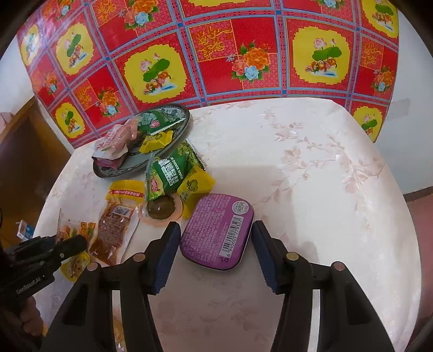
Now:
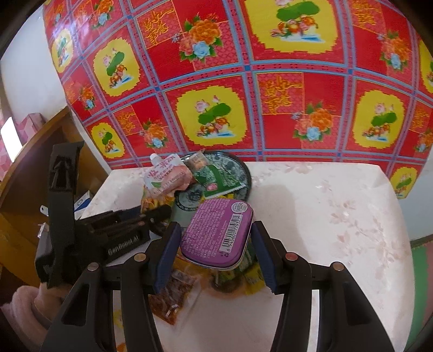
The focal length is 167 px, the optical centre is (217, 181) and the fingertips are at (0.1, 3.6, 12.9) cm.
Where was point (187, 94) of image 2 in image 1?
[132, 58]
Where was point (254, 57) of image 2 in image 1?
[185, 15]
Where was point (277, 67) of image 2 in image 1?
[206, 19]
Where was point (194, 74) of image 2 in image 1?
[137, 39]
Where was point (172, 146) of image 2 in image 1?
[124, 110]
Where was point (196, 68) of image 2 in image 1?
[138, 34]
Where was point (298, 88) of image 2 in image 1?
[228, 33]
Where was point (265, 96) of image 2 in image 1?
[198, 45]
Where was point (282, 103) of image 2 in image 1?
[215, 49]
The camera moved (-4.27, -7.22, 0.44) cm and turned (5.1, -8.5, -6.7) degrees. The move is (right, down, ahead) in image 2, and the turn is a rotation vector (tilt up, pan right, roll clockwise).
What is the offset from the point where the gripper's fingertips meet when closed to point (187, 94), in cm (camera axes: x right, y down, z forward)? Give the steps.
In image 1: (132, 58)
Lens distortion: too large to triangulate
Depth by eye ≈ 23.3 cm
Right of the camera ≈ -4.7 cm
Down from the camera ≈ -13.6 cm
From the fingertips = (right, down, depth) - fingertips = (-4.7, -13.6, 23.3) - (0.1, 3.6, 12.9) = (-4.8, -17.2, 10.4) cm
Between the fingers? no
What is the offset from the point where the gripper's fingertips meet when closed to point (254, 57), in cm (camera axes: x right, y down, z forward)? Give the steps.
In image 1: (185, 15)
Lens distortion: too large to triangulate
Depth by eye ≈ 16.8 cm
Right of the camera ≈ 4.8 cm
Down from the camera ≈ -16.0 cm
From the fingertips = (right, down, depth) - fingertips = (4.8, -16.0, 16.8) - (0.1, 3.6, 12.9) = (4.7, -19.6, 3.9) cm
Between the fingers? no
